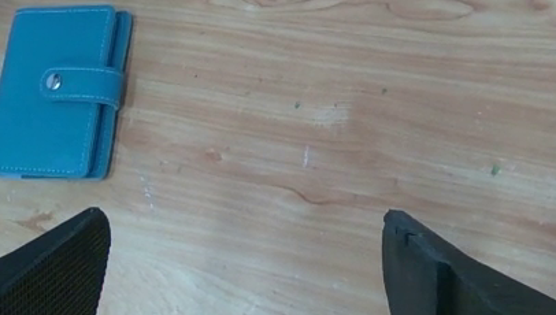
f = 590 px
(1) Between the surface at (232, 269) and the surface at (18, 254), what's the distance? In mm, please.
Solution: Approximately 195 millimeters.
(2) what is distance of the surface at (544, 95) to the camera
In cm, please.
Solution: I'd say 28.1 centimeters.
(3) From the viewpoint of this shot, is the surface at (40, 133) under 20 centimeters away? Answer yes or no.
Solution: no
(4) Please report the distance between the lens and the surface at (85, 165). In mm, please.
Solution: Around 320 millimeters.
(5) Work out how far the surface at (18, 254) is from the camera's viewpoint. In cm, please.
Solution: The depth is 11.0 centimeters.
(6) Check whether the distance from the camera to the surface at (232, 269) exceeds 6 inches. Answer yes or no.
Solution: yes
